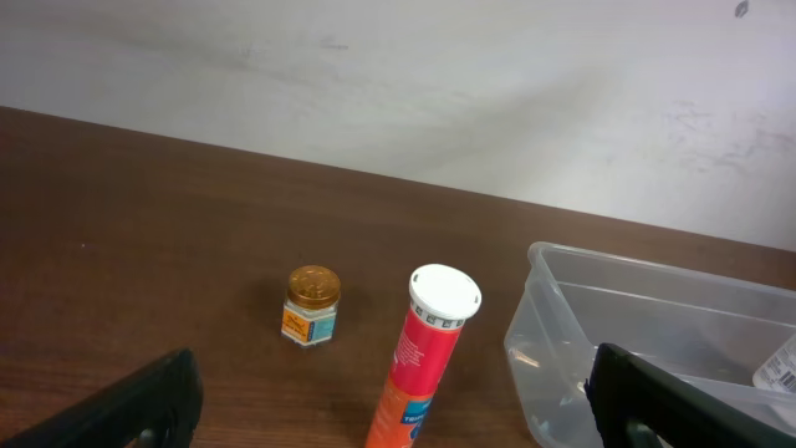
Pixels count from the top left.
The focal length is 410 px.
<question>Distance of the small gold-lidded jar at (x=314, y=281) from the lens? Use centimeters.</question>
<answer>30.0 cm</answer>
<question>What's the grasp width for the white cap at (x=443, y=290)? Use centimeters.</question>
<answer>3.3 cm</answer>
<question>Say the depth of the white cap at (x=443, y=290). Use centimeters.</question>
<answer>18.2 cm</answer>
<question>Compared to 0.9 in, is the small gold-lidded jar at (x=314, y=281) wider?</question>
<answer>Yes</answer>
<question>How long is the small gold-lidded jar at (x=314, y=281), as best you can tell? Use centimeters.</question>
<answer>6.1 cm</answer>
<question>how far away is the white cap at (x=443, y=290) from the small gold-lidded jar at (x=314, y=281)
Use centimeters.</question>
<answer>14.5 cm</answer>
